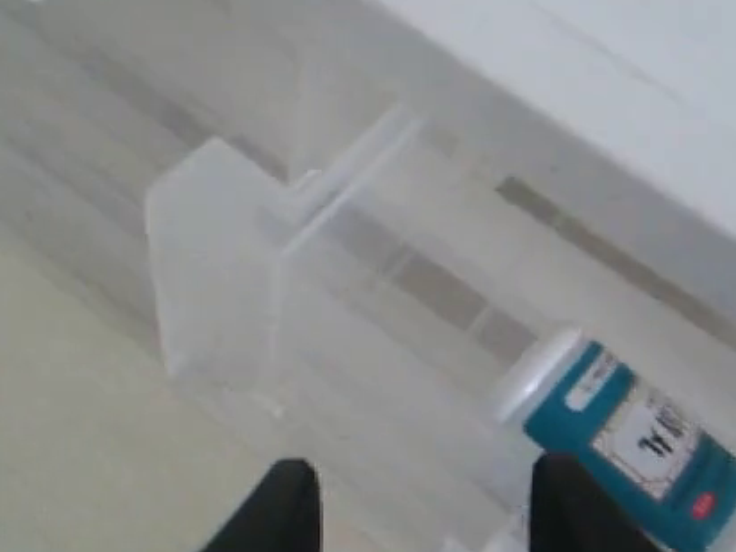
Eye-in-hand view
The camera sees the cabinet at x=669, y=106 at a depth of 143 mm.
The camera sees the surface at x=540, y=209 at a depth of 170 mm.
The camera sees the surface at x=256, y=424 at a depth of 351 mm.
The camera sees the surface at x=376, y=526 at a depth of 338 mm.
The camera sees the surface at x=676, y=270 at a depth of 143 mm.
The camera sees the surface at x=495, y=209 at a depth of 179 mm.
